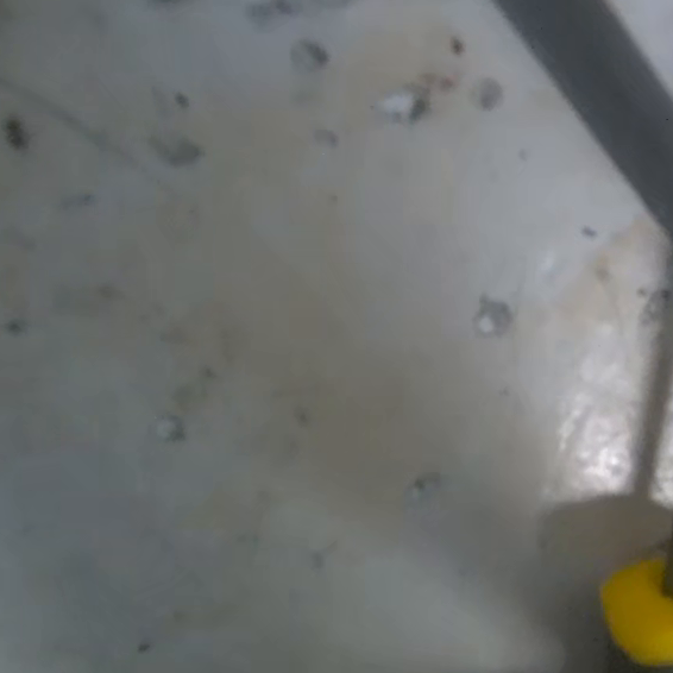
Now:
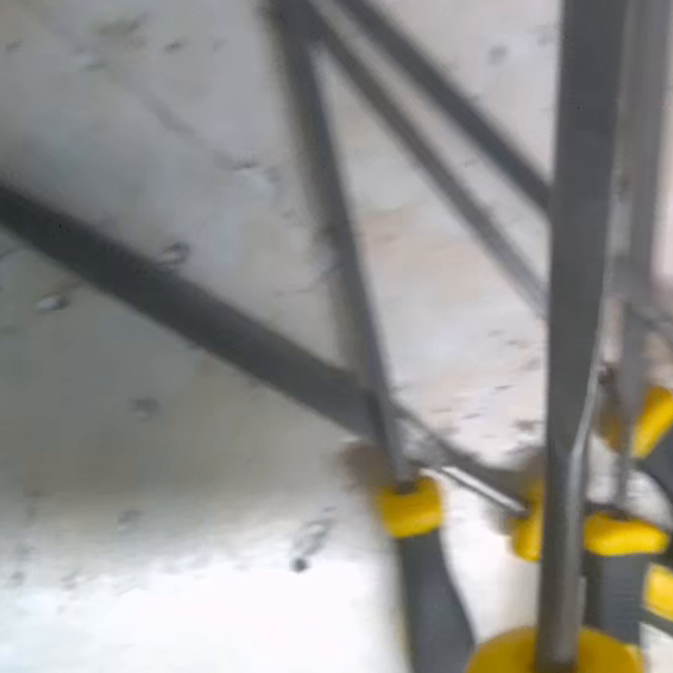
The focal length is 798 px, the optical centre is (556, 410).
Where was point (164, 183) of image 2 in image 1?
out of view
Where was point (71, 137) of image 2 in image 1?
out of view
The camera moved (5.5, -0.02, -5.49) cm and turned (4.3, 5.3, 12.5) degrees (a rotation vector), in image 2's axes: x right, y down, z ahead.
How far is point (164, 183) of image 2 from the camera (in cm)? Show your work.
Match in image 1: out of view, so can't triangulate
Depth by eye ≈ 12.9 cm
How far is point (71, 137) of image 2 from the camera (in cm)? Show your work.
Match in image 1: out of view, so can't triangulate
Depth by eye ≈ 12.2 cm
